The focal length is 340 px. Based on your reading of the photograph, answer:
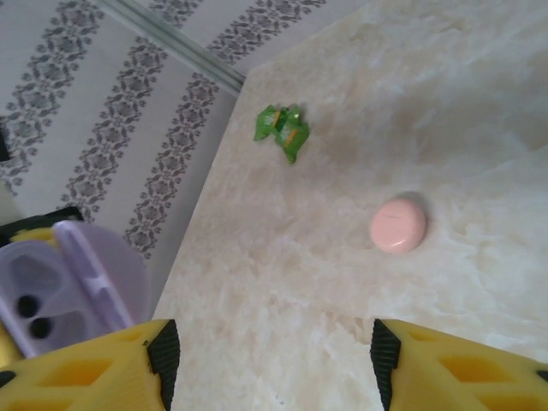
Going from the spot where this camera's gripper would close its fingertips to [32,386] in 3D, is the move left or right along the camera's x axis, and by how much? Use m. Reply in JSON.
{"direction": "left", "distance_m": 0.044}

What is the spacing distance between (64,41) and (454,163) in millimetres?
703

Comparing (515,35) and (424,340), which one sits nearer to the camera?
(424,340)

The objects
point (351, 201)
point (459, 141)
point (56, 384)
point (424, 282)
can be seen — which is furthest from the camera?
point (351, 201)

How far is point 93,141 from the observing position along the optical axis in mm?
664

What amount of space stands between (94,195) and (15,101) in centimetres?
20.8

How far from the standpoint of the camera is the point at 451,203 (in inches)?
10.74

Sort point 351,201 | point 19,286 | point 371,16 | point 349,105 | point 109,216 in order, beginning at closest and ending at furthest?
point 19,286 < point 351,201 < point 349,105 < point 371,16 < point 109,216

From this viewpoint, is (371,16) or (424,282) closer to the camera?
(424,282)

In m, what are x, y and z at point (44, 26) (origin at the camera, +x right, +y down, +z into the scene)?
(-0.420, -0.334, 0.609)

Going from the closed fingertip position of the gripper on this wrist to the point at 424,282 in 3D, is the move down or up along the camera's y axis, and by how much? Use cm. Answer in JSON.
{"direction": "down", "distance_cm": 2.3}

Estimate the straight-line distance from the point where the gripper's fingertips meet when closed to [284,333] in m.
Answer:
0.29

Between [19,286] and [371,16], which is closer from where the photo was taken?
[19,286]

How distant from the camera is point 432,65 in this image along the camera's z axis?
0.34m

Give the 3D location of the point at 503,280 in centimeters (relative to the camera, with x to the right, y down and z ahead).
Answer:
(15.4, 4.8, 22.4)

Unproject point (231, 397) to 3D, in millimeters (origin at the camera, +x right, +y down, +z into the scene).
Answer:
(-51, 225, 398)

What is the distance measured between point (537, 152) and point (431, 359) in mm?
239

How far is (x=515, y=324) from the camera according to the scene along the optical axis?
0.688 feet

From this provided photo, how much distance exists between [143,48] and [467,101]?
0.65 metres

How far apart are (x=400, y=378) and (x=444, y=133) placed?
28.2 centimetres

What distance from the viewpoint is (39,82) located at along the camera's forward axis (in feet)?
2.00

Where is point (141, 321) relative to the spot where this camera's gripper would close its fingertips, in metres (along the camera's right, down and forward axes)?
(-0.045, 0.003, 0.019)

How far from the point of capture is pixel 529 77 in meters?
0.26

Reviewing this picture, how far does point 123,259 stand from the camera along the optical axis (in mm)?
115

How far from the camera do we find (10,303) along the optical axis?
0.10m

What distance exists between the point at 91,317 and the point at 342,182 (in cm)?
31.5

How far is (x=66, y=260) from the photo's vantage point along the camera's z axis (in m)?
0.12
